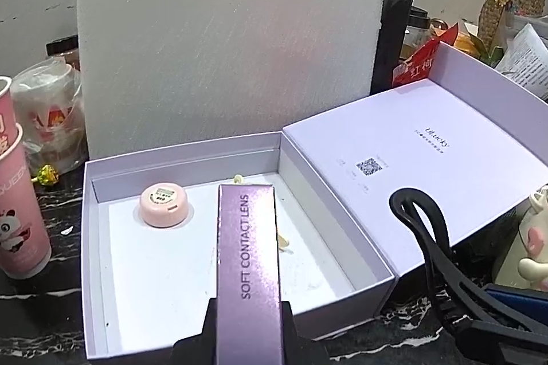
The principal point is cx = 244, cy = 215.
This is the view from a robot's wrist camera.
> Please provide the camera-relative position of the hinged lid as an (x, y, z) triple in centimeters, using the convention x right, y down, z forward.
[16.0, -5.2, 30.4]
